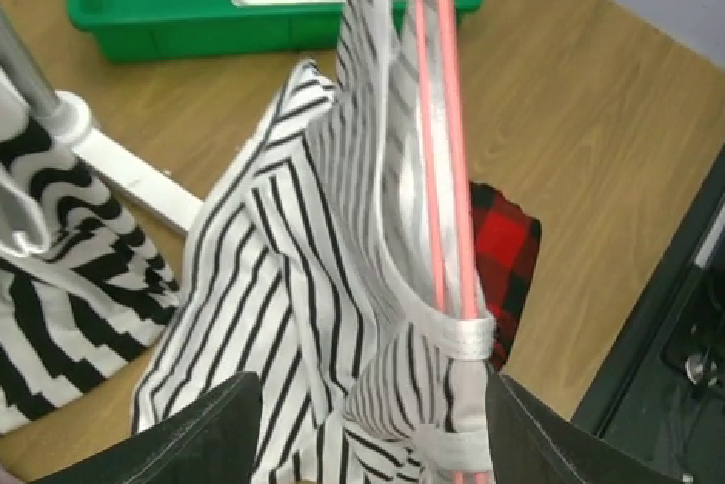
Along the approach vector, what's the offset from the TCP to the plaid shirt seen at (505, 231)?
29.6 centimeters.
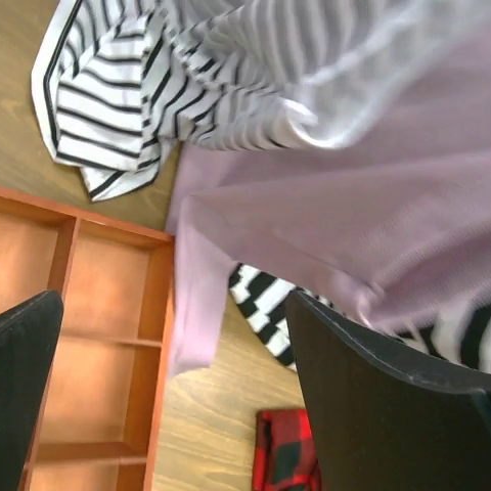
Along the approach vector, what's the offset from the TCP to the plaid shirt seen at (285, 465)?
0.9 centimeters.
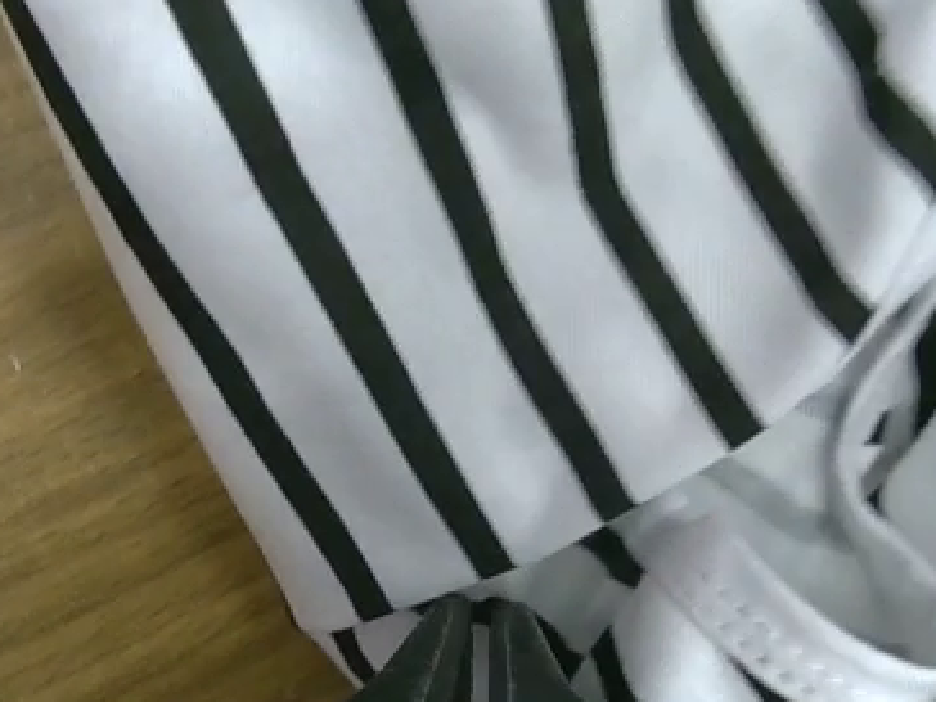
Along the approach vector, what's the offset from the TCP to the shirt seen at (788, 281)?
1.4 centimeters.
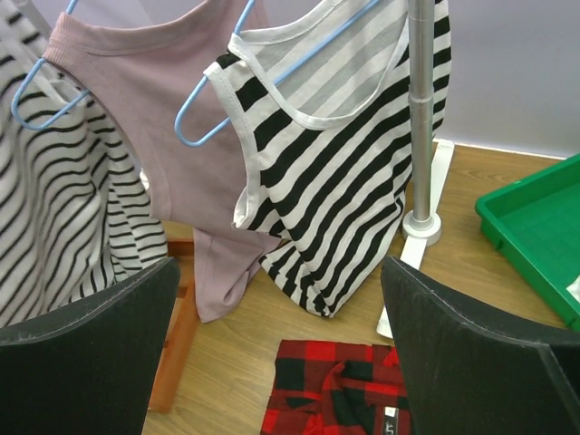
Along the approach vector, what's the offset from the TCP to the grey pole?
25.6 centimeters.
